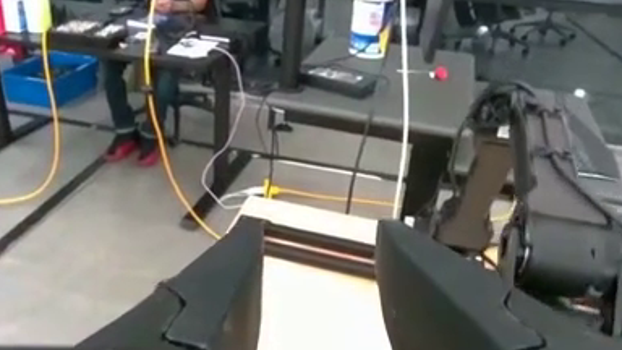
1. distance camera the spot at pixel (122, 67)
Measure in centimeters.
277.5 cm.
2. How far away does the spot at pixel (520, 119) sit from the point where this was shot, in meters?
0.519 m.
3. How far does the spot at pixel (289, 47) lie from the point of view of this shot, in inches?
48.5 in.
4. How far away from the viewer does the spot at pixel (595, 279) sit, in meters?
0.385 m.
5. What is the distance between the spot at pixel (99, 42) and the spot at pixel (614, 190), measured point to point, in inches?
75.9 in.
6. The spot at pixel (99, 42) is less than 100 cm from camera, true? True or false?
False.
